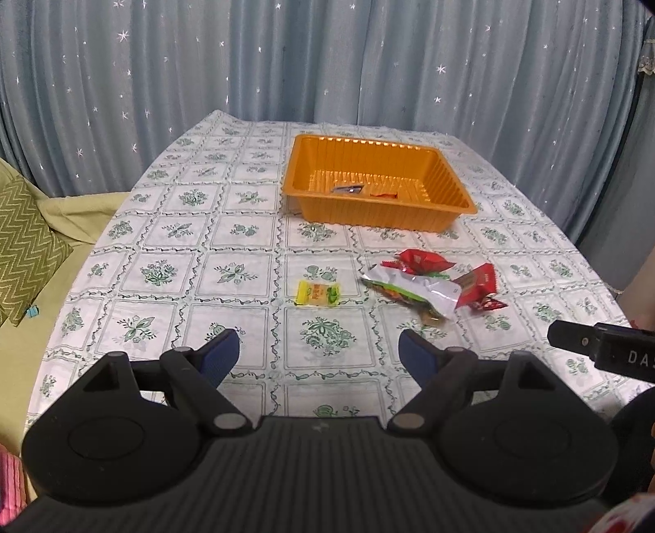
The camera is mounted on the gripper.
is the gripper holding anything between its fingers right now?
No, there's nothing between the fingers.
Guess how far point (374, 186) is from the lens.
52.9 centimeters
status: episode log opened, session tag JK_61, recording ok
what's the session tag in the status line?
JK_61
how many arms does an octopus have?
An octopus has eight arms.
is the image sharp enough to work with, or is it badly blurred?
Reasonably sharp, no bad blur
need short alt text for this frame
A black gripper faces a patterned tablecloth with an orange basket and some snack wrappers on it.
I'd like to know which is nearer the camera: the floral-tiled tablecloth at (229, 238) or point (426, 121).
the floral-tiled tablecloth at (229, 238)
